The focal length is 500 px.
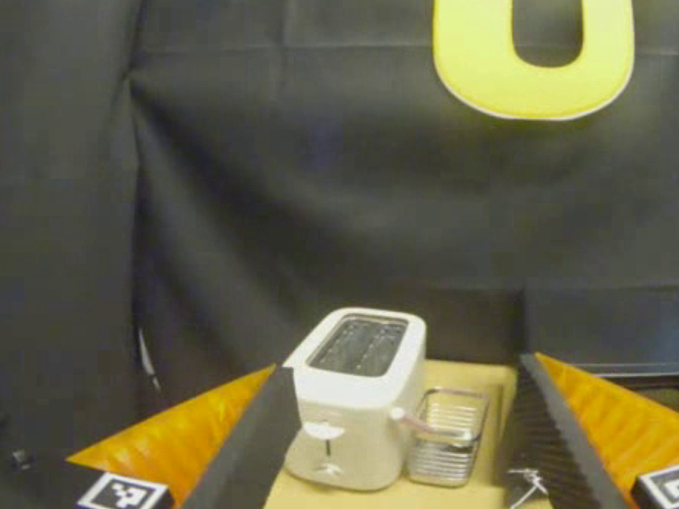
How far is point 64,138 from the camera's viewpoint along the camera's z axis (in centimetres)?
64.8

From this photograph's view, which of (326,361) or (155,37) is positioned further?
(155,37)

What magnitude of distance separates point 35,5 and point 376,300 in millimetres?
758

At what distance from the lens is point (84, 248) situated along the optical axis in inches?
28.38

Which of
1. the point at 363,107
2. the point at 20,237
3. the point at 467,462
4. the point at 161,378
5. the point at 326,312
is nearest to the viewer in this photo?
the point at 467,462

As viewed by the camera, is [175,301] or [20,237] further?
[175,301]

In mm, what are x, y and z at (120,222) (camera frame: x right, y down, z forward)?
(-378, -46, 785)

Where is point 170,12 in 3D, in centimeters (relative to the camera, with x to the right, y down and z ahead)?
(-32.0, -47.0, 74.1)

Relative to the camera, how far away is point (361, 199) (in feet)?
2.52

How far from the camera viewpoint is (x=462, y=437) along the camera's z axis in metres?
0.49

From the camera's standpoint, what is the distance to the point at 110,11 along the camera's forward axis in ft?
2.17

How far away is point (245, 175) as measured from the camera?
803 millimetres

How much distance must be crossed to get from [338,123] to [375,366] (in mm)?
430

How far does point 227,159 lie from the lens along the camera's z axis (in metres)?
0.80

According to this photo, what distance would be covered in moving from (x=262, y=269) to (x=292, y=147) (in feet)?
0.84

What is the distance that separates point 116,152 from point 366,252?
461 mm

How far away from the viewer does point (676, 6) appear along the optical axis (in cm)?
52.3

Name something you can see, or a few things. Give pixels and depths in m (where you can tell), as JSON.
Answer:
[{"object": "oven", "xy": [659, 329], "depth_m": 0.463}, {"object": "small wire rack", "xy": [450, 433]}, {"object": "white toaster", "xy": [354, 395], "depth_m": 0.473}]
